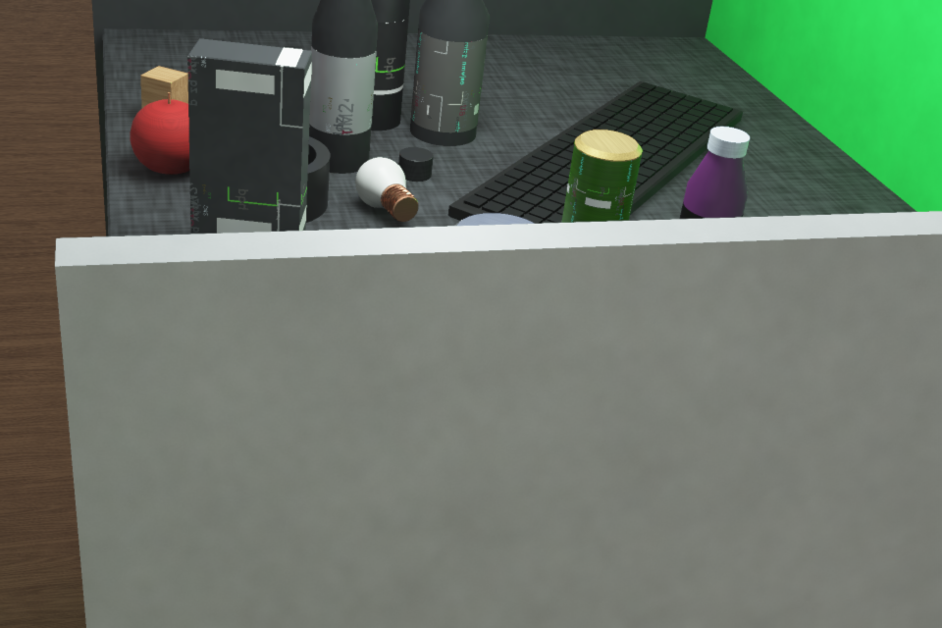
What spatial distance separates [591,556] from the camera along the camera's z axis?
555 mm

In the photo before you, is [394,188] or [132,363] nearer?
[132,363]

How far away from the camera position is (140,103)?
4.066 feet

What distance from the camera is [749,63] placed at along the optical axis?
1.52m

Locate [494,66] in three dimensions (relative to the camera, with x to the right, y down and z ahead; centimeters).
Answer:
(2.8, -29.9, 144.6)

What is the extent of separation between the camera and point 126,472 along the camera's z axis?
461 mm

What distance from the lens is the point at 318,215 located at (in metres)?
1.06

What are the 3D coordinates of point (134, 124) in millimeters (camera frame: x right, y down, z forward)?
(-302, -170, 1077)

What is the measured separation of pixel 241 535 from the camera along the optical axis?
1.618 ft

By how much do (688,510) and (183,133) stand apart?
675mm

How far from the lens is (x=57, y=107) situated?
10.973ft

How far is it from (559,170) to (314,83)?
0.25 m

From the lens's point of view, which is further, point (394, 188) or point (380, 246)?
point (394, 188)

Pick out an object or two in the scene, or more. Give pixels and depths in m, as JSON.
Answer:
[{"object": "cylinder", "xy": [416, 164], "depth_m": 1.139}]

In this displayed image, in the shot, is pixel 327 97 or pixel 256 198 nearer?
pixel 256 198

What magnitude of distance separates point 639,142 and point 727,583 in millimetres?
726

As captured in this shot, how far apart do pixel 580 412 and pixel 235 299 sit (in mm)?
157

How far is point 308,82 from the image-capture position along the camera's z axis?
93.2 centimetres
